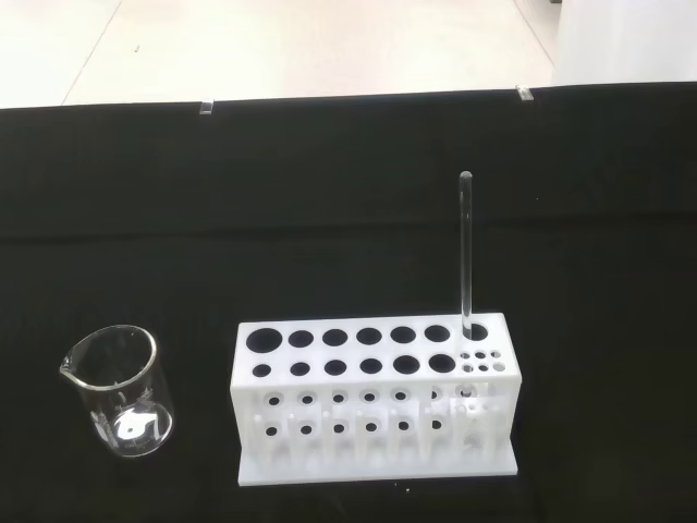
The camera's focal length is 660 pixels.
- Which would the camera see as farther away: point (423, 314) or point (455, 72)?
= point (455, 72)
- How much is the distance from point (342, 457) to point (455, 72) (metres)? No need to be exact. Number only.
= 2.35
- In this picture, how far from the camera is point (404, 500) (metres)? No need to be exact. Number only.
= 0.53
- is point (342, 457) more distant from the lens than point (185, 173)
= no
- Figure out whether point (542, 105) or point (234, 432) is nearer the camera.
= point (234, 432)
